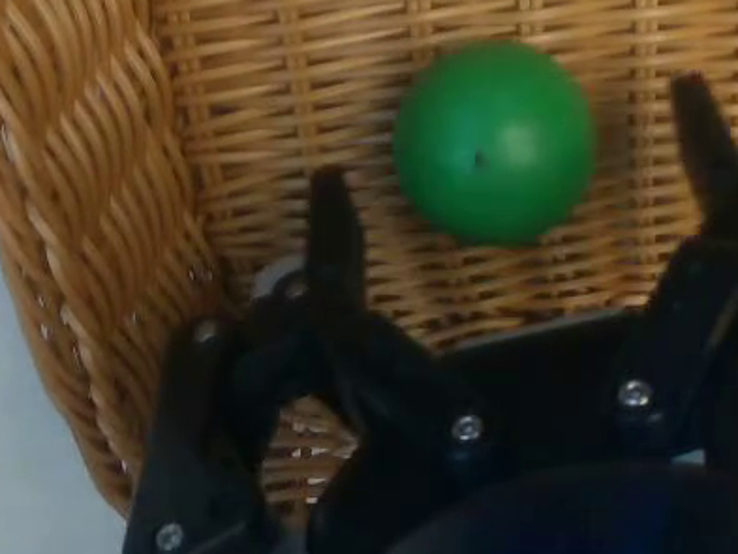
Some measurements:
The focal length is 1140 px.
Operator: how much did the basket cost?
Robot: Can't tell the price from the photo.
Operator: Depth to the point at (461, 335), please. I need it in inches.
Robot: 11.7 inches
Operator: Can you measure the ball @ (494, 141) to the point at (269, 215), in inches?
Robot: 2.5 inches
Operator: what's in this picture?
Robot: A black gripper with open fingers is reaching into a woven wicker basket that has a green ball in it.
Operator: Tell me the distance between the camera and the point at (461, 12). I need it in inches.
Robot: 10.4 inches
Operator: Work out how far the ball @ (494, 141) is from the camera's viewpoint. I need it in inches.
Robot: 9.9 inches
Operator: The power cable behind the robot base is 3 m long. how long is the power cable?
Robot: 3 m
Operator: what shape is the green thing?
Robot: It's round, like a sphere.
